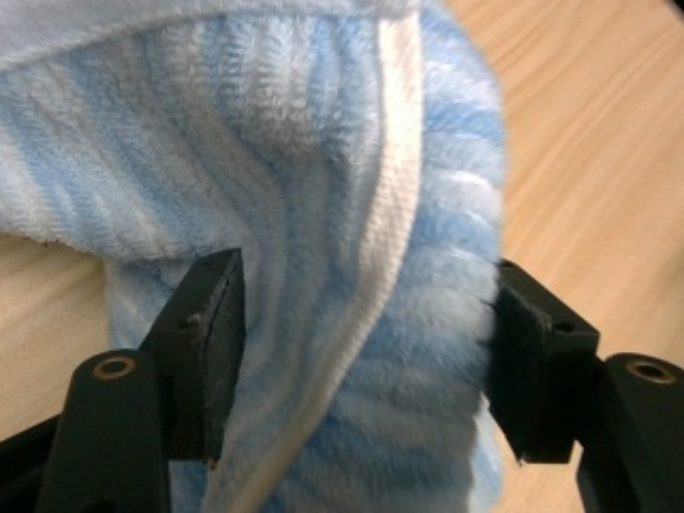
Prompt: So how far away from us is the towel at x=360, y=266 in this picture (mm)? Roughly is fine. Return JSON.
Response: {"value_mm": 81}

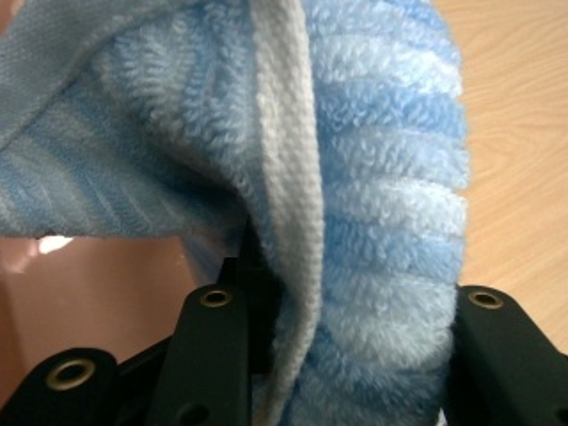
Prompt: So how far away from us is the towel at x=378, y=267 in this picture (mm)? Roughly is fine. Return JSON.
Response: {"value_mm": 65}

